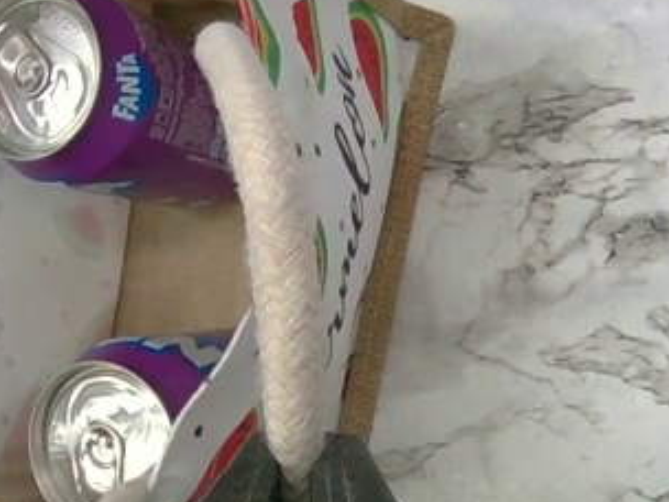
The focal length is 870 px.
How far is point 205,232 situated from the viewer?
1.241 ft

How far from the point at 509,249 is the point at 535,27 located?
84mm

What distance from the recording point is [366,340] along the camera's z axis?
0.34m

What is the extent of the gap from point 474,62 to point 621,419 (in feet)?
0.48

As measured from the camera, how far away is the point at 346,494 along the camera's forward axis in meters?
0.11

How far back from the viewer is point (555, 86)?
0.33m

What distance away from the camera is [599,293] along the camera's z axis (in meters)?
0.32

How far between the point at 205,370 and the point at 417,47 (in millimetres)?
153

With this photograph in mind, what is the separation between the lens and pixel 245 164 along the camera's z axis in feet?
0.42

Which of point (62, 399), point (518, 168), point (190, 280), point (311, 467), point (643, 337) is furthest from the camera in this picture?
point (190, 280)

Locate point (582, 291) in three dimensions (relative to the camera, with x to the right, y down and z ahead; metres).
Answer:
(0.092, 0.015, 0.321)

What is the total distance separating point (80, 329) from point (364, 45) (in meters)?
0.18

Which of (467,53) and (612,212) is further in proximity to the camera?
(467,53)

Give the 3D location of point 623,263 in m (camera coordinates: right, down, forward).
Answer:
(0.106, 0.005, 0.316)

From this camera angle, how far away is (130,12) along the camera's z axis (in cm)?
28.0

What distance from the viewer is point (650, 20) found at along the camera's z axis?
1.046 ft

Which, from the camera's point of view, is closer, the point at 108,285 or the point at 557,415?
the point at 557,415

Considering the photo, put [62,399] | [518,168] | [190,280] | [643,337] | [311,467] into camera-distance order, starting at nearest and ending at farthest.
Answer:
[311,467]
[62,399]
[643,337]
[518,168]
[190,280]

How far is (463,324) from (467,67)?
0.326ft

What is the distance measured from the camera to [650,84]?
1.041ft

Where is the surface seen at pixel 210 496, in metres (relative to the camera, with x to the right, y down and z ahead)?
(-0.016, 0.031, 0.108)

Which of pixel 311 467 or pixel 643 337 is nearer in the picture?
pixel 311 467

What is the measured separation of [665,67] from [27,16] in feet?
0.71
